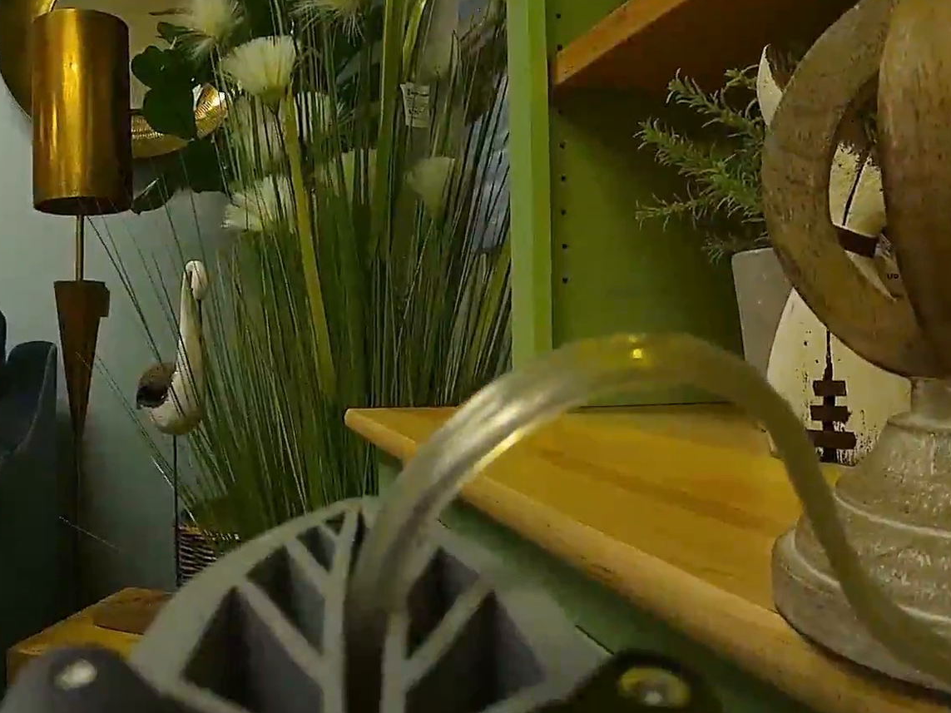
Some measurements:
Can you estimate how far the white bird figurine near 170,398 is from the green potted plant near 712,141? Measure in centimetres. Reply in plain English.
The distance is about 90.6 cm.

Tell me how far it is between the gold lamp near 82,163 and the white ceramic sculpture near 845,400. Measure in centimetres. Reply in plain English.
Approximately 155.1 cm.

